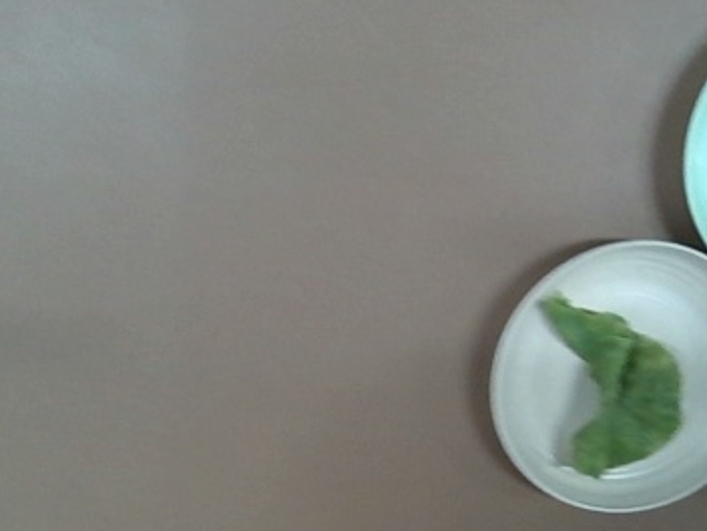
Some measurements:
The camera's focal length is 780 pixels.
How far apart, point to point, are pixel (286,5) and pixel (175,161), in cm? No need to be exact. approx. 12 cm
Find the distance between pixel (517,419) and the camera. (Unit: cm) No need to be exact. approx. 54 cm
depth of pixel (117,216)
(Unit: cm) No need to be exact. approx. 53 cm
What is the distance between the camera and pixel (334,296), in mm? approx. 538 mm
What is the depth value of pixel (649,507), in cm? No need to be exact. approx. 54 cm
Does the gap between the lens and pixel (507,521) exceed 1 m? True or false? false
